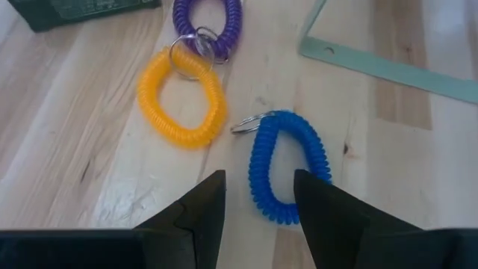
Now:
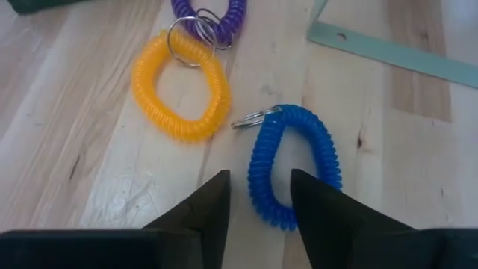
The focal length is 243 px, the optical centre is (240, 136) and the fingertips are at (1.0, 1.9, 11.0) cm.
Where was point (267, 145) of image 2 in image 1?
[263, 147]
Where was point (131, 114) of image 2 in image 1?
[136, 123]
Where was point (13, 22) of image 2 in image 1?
[29, 40]
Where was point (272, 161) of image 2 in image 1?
[270, 161]
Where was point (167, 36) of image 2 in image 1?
[169, 52]
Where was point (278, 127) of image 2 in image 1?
[273, 131]
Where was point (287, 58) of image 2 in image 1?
[279, 71]
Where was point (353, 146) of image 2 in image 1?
[340, 152]
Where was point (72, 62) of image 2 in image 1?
[82, 75]
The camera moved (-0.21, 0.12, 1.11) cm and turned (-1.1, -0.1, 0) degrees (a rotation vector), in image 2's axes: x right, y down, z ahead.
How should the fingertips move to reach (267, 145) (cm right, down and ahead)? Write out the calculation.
In image 1: (263, 147)
Lens distortion: small
With the camera's turn undone = (263, 147) rotated by (1.1, 0.1, 0) degrees = (263, 142)
Shift in x = 263 - 267 = -4 px, too small to triangulate
Estimated depth ≈ 10.8 cm
Right of the camera = (x - centre x) * depth / focal length = (267 - 240) * 10.8 / 243 = 1.2 cm
Down from the camera = (y - centre y) * depth / focal length = (145 - 136) * 10.8 / 243 = 0.4 cm
From the fingertips = (right, down, depth) - fingertips = (1.2, 0.4, 10.8) - (1.0, 1.9, 11.0) = (0.2, -1.5, -0.2) cm
Would the fingertips close on that exact spot? maybe
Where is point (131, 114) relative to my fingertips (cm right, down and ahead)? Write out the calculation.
In image 1: (136, 123)
Lens distortion: small
With the camera's turn undone = (136, 123) rotated by (1.1, 0.1, 0) degrees = (136, 118)
Shift in x = 136 - 131 = 5 px, too small to triangulate
Estimated depth ≈ 11.5 cm
Right of the camera = (x - centre x) * depth / focal length = (131 - 240) * 11.5 / 243 = -5.2 cm
Down from the camera = (y - centre y) * depth / focal length = (114 - 136) * 11.5 / 243 = -1.0 cm
From the fingertips = (right, down, depth) - fingertips = (-5.2, -1.0, 11.5) - (1.0, 1.9, 11.0) = (-6.2, -2.9, 0.5) cm
Would the fingertips close on that exact spot? no
